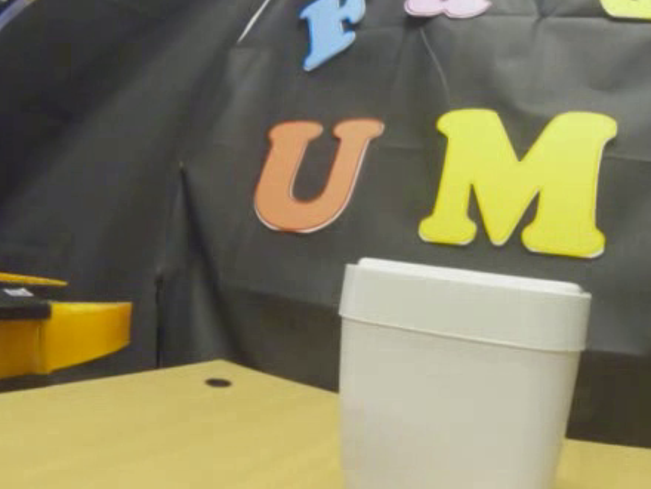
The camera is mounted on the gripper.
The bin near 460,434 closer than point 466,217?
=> Yes
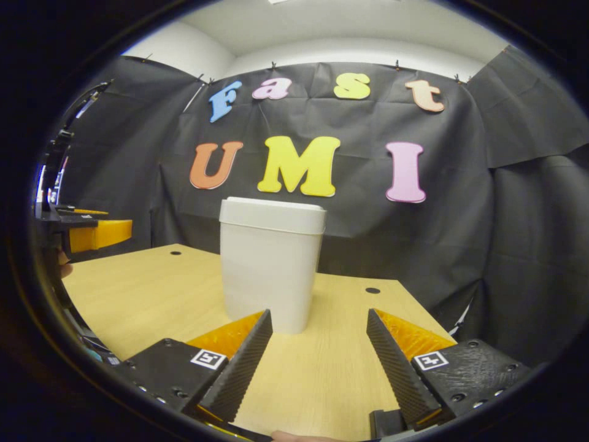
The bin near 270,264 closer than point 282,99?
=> Yes
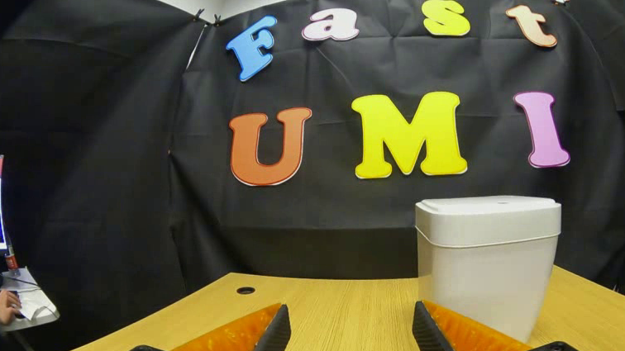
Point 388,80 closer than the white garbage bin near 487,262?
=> No
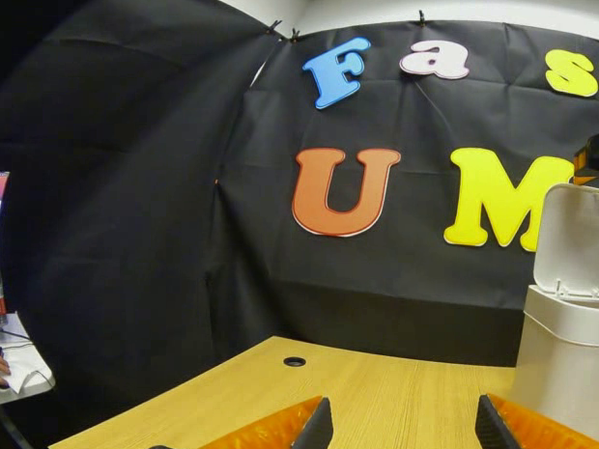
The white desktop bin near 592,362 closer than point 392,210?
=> Yes
